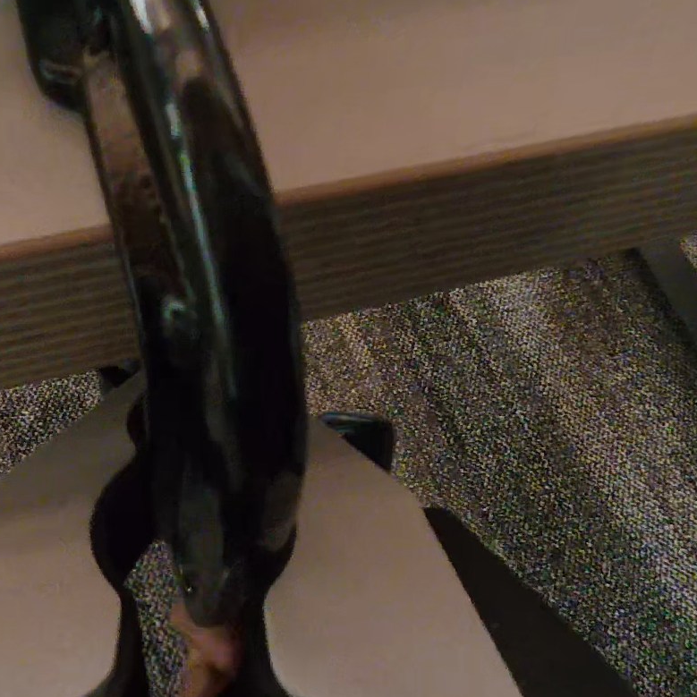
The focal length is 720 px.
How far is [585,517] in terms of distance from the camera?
904 mm

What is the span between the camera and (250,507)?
77 millimetres

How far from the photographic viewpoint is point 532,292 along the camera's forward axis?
1068 mm

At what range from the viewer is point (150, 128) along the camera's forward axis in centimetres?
6.8

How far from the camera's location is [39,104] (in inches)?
3.54

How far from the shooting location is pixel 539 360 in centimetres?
101.1

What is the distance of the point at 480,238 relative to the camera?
12.0 cm

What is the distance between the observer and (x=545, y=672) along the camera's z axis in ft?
0.248
